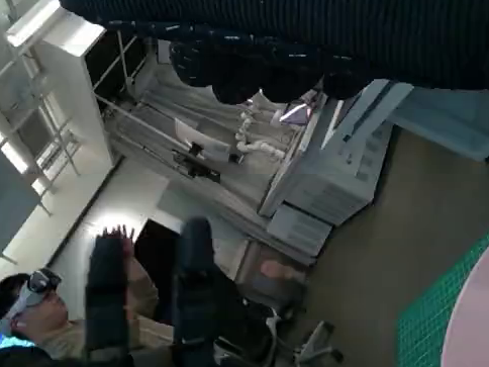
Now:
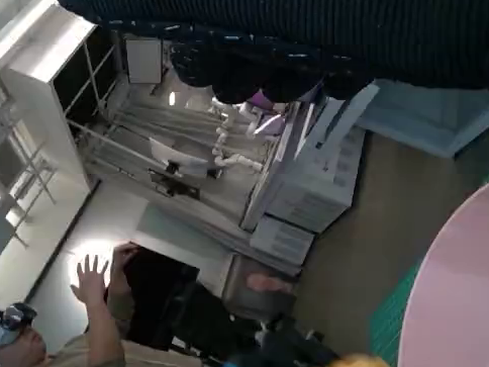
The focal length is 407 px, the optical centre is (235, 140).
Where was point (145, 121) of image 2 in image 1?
[171, 102]
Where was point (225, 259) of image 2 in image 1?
[241, 243]
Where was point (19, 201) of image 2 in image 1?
[45, 171]
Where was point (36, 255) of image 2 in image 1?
[59, 224]
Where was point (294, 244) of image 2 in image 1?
[311, 234]
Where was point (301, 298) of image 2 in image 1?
[314, 289]
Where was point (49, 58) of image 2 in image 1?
[82, 32]
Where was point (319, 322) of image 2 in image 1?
[331, 313]
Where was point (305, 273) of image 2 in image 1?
[320, 264]
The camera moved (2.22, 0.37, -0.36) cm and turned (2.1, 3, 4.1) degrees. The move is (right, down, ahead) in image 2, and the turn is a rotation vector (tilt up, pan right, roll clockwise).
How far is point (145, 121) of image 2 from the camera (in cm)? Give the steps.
Same point in image 1: (171, 102)
Lens distortion: small
Without the rotation = (171, 102) rotated by (-2.1, -3, -4.1) degrees = (147, 122)
Parallax in x = 147 - 145 = 2 px, too small to triangulate
Depth by eye ~ 467.3 cm
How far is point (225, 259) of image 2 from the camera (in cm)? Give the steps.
Same point in image 1: (241, 243)
Lens distortion: small
Without the rotation = (241, 243) rotated by (-2.1, -3, -4.1) degrees = (228, 259)
Parallax in x = 228 - 225 = 3 px, too small to triangulate
Depth by eye ~ 417.9 cm
